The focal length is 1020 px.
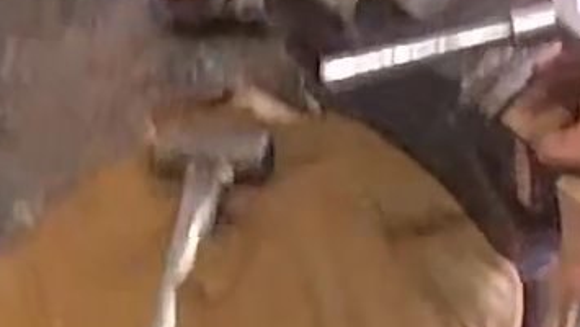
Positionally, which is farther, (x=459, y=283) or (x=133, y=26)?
(x=133, y=26)

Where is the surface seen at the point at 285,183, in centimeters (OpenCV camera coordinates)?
(-0.2, 1.2, 62.0)

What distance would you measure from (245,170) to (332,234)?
8.2 centimetres

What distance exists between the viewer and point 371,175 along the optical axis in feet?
1.960

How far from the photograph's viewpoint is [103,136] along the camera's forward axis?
717 mm

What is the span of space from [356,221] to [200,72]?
0.624ft

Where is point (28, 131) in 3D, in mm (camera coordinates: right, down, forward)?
(-171, -20, 714)

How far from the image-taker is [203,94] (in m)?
0.706

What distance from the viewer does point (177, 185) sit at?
68.2 cm

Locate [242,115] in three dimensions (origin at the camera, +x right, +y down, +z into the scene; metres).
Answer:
(-0.030, -0.031, 0.679)

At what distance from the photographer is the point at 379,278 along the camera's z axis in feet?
1.877

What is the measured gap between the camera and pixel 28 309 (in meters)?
0.690

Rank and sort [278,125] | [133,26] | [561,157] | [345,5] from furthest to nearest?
[133,26]
[278,125]
[345,5]
[561,157]

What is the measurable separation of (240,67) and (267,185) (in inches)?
4.39

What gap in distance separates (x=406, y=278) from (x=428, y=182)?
0.058 meters

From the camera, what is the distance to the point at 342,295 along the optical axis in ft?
1.882

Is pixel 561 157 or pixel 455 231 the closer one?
pixel 561 157

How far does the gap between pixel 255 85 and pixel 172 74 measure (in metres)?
0.067

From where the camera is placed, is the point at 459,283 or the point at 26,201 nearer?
the point at 459,283

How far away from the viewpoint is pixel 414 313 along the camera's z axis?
0.571 m

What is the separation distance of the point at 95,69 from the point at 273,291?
242mm

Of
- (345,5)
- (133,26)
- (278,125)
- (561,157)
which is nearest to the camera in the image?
(561,157)

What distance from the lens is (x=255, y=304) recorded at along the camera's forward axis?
58.8 centimetres
